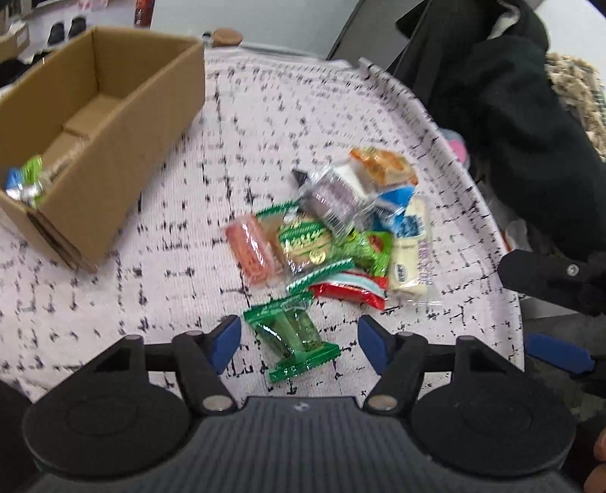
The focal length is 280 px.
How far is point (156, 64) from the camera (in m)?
0.21
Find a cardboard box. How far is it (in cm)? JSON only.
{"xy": [114, 98], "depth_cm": 24.4}
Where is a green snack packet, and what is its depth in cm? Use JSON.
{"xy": [283, 324], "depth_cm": 18.8}
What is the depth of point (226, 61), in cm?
33.0
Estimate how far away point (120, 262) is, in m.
0.19
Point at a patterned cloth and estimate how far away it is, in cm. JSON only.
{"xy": [169, 278], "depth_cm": 20.1}
